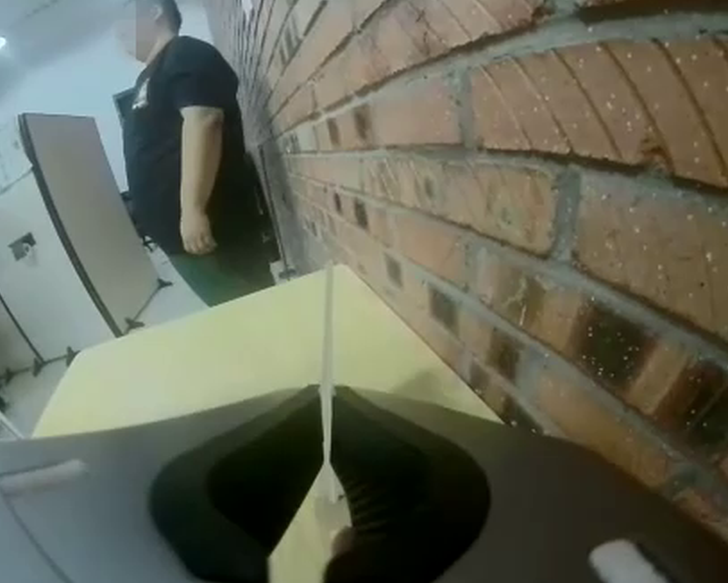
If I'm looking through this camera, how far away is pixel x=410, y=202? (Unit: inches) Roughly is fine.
It's about 10 in away.
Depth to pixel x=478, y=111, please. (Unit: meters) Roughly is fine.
Depth: 0.14 m.
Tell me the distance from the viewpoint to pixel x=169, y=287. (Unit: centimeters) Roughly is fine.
Close to 237 cm.
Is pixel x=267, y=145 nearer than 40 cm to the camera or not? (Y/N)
N
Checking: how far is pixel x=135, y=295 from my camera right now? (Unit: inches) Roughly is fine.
I'd say 76 in.
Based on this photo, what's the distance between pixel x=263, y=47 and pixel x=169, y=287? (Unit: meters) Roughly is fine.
Approximately 2.66 m.
